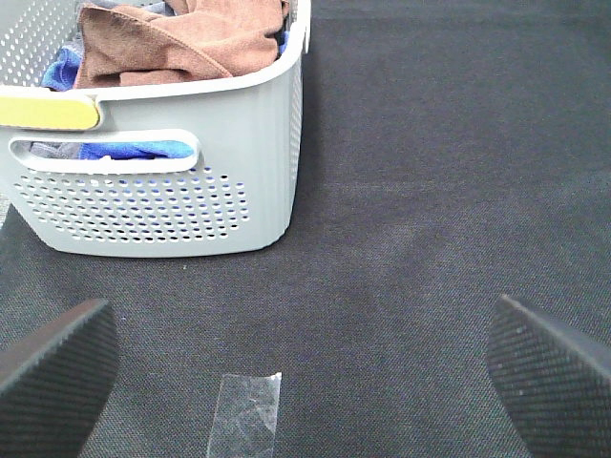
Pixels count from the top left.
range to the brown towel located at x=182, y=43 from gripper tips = 374 mm.
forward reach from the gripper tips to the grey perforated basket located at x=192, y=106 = 182 mm.
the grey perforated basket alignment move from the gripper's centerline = Left: 63 mm, up: 30 mm.
